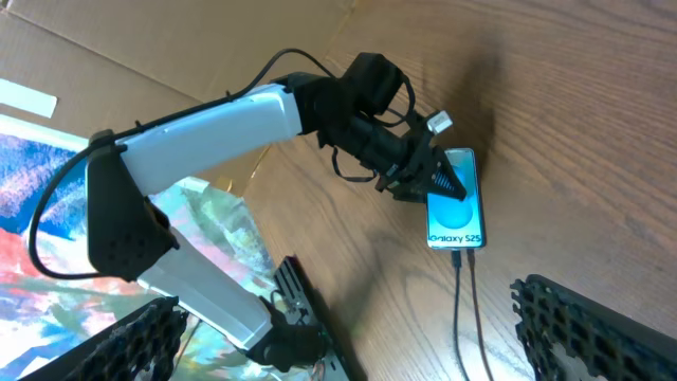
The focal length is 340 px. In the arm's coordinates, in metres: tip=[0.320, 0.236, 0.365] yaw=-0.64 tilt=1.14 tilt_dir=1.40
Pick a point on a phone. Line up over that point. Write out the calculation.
Phone: pixel (455, 215)
Where the gripper would land: (609, 363)
Error right in the picture ~ -0.111 m
Error up in the picture ~ 0.181 m
Picture right, in the arm's axes = (cos(yaw), sin(yaw)) = (cos(-0.64), sin(-0.64)) = (0.802, -0.597)
Picture up, in the arm's axes = (-sin(yaw), cos(yaw)) = (0.597, 0.802)
Move = error right * picture right + error up * picture up = -0.111 * (0.802, -0.597) + 0.181 * (0.597, 0.802) = (0.019, 0.211) m
New position = tip + move = (0.320, 0.236) + (0.019, 0.211) = (0.339, 0.447) m
Distance to move = sqrt(0.019**2 + 0.211**2) = 0.212 m
Lined up before moving (within 0.02 m)? 0.212 >= 0.02, so no
